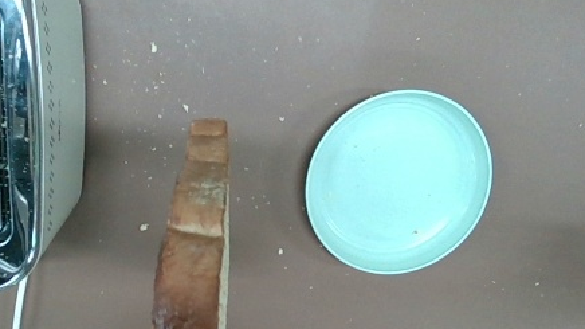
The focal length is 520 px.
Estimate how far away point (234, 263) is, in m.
0.575
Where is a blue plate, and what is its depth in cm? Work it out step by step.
Pixel: (399, 179)
Opposite edges: (306, 181), (490, 181)
Size in the image = 490 - 306 = 184 px
True size ≈ 19.9 cm
Depth = focal length · true size / size in the image = 520 · 19.9 / 184 = 56.2 cm
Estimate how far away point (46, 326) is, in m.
0.582
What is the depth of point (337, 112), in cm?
53.5
